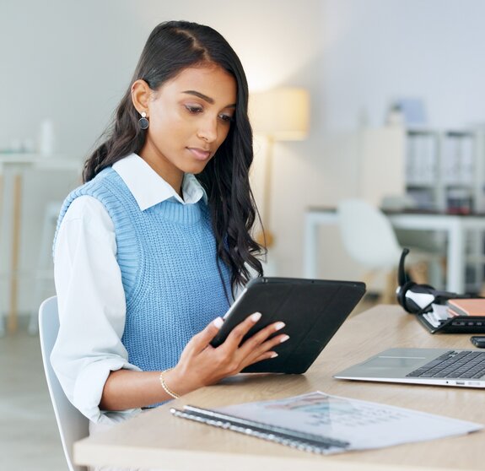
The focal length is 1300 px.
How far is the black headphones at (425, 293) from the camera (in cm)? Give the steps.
Edge pixels: (403, 248), (463, 297)
True size ≈ 16.4 cm
Size in pixels = √((463 − 403)² + (297 − 248)²) = 77 px
Distance from the camera = focal length × true size / size in pixels = 1300 × 16.4 / 77 = 276.9 cm
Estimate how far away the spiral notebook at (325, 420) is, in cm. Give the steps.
Edge pixels: (171, 410), (480, 428)
True size ≈ 32.7 cm
Size in pixels = √((480 − 171)² + (428 − 410)²) = 310 px
Distance from the camera = focal length × true size / size in pixels = 1300 × 32.7 / 310 = 137.1 cm
